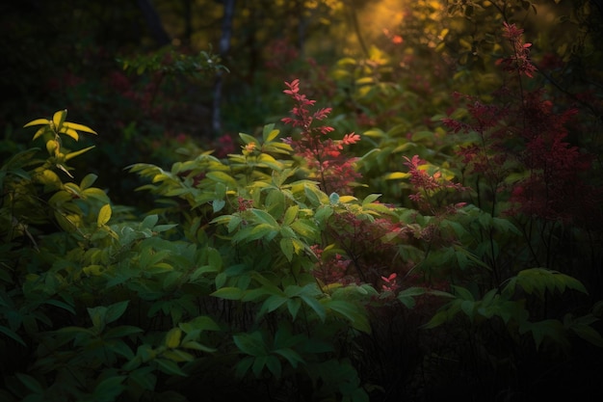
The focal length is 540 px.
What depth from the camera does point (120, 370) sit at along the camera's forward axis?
2.20 m

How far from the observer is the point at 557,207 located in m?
2.73

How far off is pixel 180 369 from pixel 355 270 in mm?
1300

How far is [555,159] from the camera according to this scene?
8.66ft

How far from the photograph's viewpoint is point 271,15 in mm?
9992

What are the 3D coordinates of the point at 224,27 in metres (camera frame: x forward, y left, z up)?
(6.98, 0.98, 2.23)

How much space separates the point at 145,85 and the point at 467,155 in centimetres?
489

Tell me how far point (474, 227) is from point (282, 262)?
1077 mm

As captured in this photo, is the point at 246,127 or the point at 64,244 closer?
the point at 64,244

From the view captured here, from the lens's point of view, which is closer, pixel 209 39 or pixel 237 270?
pixel 237 270

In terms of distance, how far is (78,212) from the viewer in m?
3.25

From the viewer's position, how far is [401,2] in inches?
259

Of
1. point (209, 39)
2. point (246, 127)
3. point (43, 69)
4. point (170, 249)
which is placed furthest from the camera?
point (209, 39)

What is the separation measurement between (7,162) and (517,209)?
2.70 meters

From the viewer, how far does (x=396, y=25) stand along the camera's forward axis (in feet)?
19.7

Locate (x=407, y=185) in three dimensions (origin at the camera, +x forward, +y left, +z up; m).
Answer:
(3.43, -0.67, 0.10)

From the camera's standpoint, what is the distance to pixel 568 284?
2.30 meters

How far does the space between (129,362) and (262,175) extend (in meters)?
1.52

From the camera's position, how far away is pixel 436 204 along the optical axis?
358 cm

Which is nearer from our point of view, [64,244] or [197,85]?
[64,244]

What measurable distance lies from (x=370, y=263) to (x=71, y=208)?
185 centimetres

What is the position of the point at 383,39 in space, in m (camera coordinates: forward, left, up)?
(7.74, -1.17, 2.31)

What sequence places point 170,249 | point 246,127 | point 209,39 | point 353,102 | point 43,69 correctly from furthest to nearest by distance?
point 209,39, point 246,127, point 43,69, point 353,102, point 170,249
